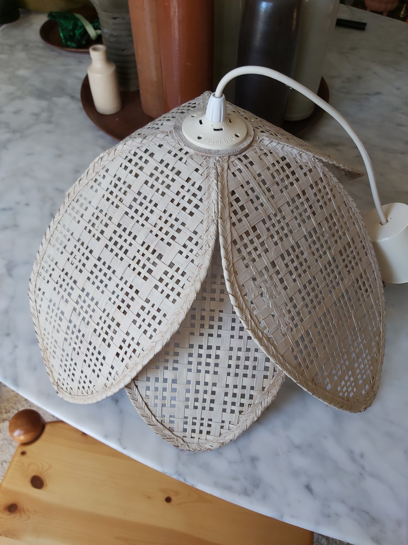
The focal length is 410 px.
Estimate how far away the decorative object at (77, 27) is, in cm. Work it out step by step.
Opposite edges: (48, 18), (98, 18)
Physical size ≈ 10.9 cm
Size in pixels = 98 - 48 = 50 px
Depth = focal length * physical size / size in pixels = 410 * 10.9 / 50 = 89.4 cm
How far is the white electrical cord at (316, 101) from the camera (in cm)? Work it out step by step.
Opposite edges: (215, 90), (386, 220)
Physical size ≈ 21.5 cm
Size in pixels = sqrt((386 - 215)^2 + (220 - 90)^2) = 215 px
Depth = focal length * physical size / size in pixels = 410 * 21.5 / 215 = 41.0 cm
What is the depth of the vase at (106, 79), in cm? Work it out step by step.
Opposite edges: (97, 44), (109, 114)
Physical size ≈ 12.0 cm
Size in pixels = sqrt((109 - 97)^2 + (114 - 44)^2) = 71 px
Depth = focal length * physical size / size in pixels = 410 * 12.0 / 71 = 69.3 cm
